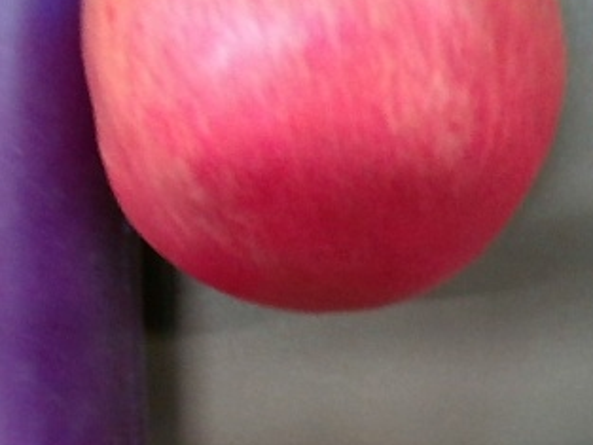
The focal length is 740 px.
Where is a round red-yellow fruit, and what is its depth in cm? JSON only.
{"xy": [324, 53], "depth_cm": 8.8}
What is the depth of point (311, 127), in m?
0.091
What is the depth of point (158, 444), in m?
0.184
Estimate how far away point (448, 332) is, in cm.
16.5
